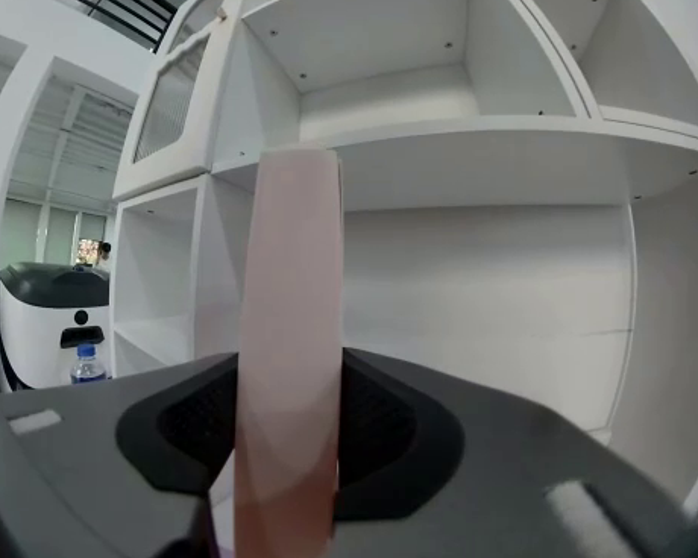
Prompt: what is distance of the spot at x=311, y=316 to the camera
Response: I'd estimate 3.5 inches.

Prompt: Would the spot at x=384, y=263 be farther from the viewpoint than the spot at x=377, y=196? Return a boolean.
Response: True

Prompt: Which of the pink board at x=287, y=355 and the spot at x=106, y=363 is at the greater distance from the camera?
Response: The spot at x=106, y=363 sits farther back.

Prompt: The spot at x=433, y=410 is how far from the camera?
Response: 2.3 inches.

